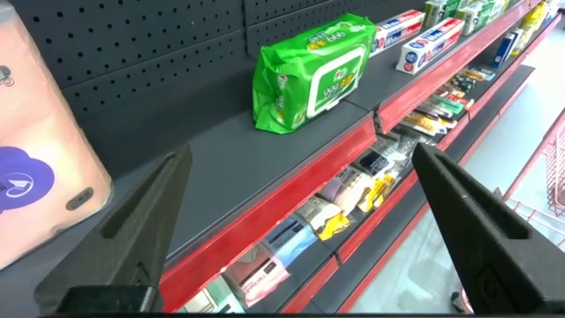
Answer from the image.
From where this photo was taken, how far away is the green wipes pack in mm? Estimated at 347 mm.
What's the z-distance of pixel [305, 145] from the camera in mm? About 382 mm from the camera.
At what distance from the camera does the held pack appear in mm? I can't tell, because I don't see any held pack.
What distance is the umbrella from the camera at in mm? This photo doesn't show any umbrella.
